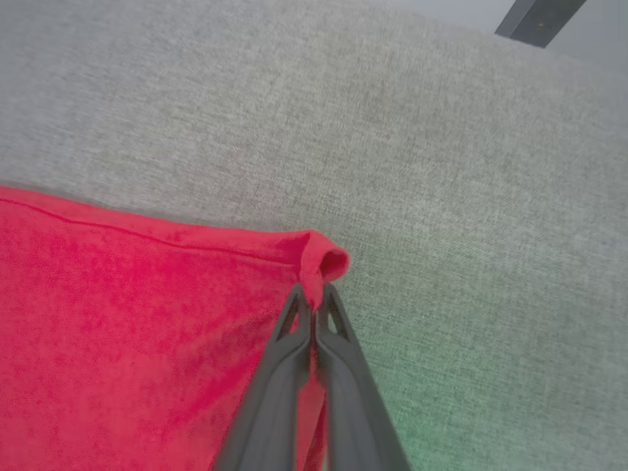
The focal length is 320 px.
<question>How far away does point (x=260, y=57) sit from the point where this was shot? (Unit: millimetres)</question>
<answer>144</answer>
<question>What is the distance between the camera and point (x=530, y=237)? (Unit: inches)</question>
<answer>4.6</answer>
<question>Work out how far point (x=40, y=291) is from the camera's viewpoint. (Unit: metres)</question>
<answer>0.110</answer>
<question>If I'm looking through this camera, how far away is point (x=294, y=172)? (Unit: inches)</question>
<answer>4.9</answer>
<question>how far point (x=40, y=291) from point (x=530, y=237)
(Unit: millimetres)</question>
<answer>176</answer>
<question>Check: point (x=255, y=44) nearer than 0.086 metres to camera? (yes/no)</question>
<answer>No.</answer>
